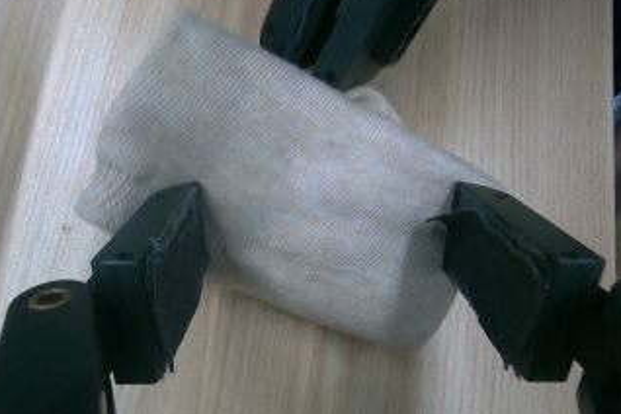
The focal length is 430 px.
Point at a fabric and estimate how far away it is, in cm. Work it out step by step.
Position in the image: (327, 184)
Edges: (112, 109), (441, 249)
Span in pixels = √((441 - 112)² + (249 - 109)²) = 358 px
Actual span ≈ 8.0 cm
Depth = focal length · actual span / span in pixels = 430 · 8.0 / 358 = 9.6 cm
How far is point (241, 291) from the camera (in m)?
0.118
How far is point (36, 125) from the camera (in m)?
0.124
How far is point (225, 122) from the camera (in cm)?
9.4
